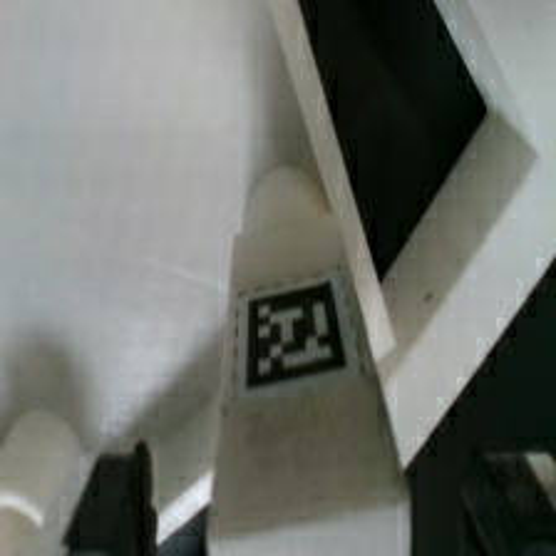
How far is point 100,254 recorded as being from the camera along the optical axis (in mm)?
142

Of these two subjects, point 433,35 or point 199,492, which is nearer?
point 433,35

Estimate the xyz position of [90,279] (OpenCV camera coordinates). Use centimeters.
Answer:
(-7.0, 0.1, 14.4)

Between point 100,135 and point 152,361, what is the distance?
0.052m

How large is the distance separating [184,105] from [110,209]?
0.113 feet

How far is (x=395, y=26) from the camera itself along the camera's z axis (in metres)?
0.127

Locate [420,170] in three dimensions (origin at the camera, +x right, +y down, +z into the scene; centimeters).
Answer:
(4.9, -2.1, 14.0)

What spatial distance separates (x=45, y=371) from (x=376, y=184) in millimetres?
132

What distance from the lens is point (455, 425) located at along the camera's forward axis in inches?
6.68

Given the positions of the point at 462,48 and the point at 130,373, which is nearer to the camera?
the point at 462,48

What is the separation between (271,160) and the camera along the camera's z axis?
0.446ft

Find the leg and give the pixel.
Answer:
(304, 348)

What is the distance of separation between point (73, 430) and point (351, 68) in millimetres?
135

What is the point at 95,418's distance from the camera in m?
0.159

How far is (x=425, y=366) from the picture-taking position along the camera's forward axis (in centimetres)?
12.8

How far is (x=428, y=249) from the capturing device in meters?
0.137

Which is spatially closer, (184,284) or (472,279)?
(472,279)

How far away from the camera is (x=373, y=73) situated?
0.131 m
